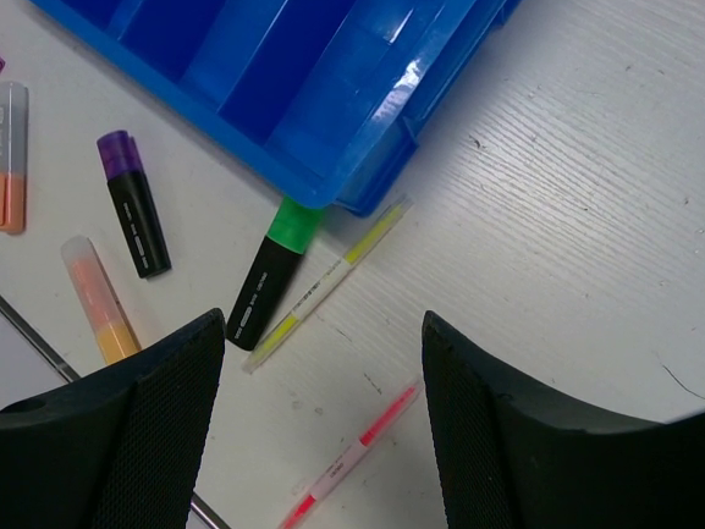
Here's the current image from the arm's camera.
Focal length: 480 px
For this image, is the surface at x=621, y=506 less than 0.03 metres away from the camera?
no

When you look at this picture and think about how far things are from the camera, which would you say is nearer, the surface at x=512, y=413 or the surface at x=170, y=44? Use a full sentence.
The nearer to the camera, of the surface at x=512, y=413 and the surface at x=170, y=44, is the surface at x=512, y=413.

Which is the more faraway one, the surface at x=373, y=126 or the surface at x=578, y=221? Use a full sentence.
Looking at the surface at x=373, y=126 and the surface at x=578, y=221, the one further back is the surface at x=578, y=221.

